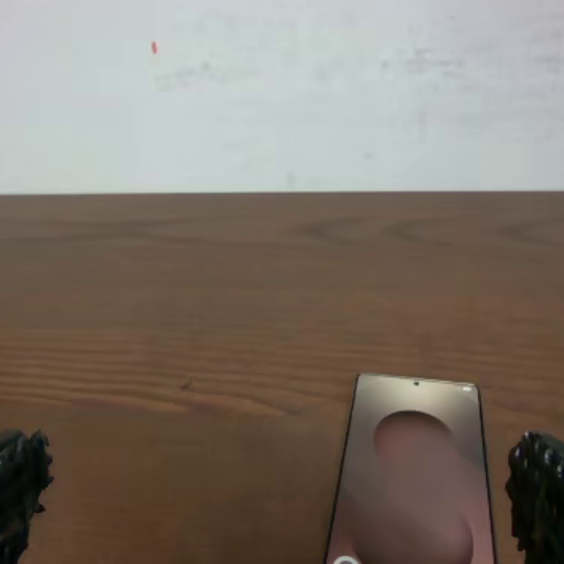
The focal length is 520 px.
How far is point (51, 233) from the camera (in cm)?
55.7
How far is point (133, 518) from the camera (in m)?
0.27
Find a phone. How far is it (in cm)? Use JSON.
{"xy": [411, 510], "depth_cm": 25.2}
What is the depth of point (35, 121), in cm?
60.3
